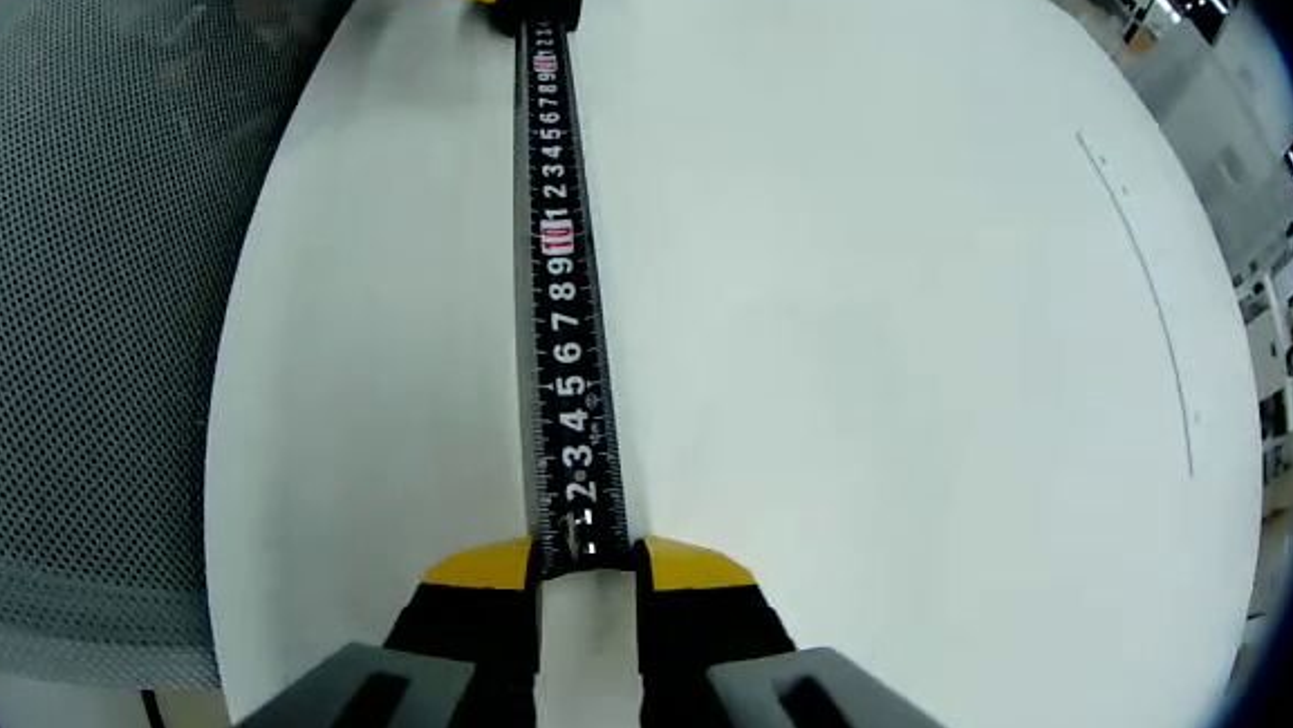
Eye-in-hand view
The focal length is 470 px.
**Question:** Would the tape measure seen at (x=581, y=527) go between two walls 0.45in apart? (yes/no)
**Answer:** No.

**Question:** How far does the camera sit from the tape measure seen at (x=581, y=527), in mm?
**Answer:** 112

